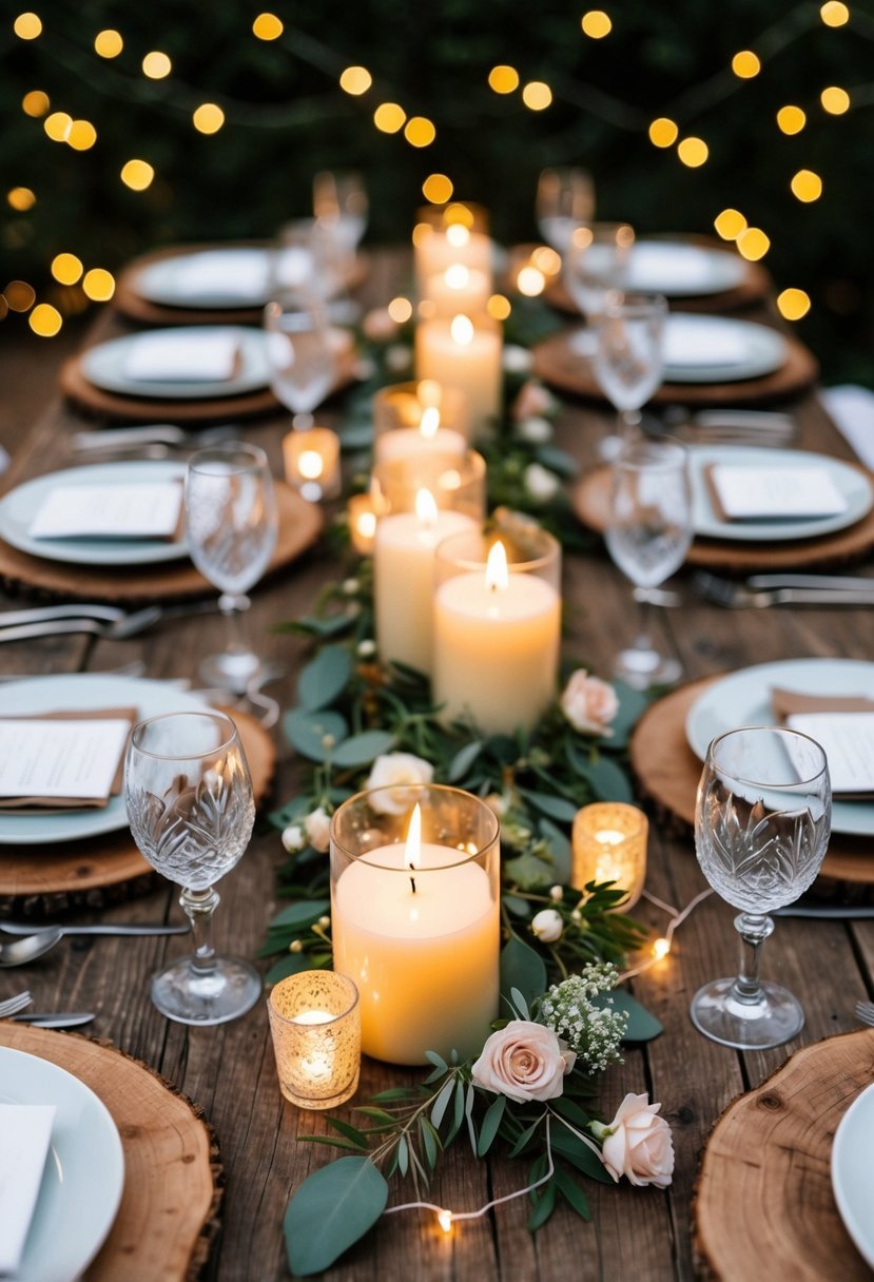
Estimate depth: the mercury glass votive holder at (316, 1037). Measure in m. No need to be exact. about 1.2 m
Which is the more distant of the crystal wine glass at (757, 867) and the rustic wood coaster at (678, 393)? the rustic wood coaster
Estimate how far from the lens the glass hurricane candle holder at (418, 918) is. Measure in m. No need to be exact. about 1.3 m
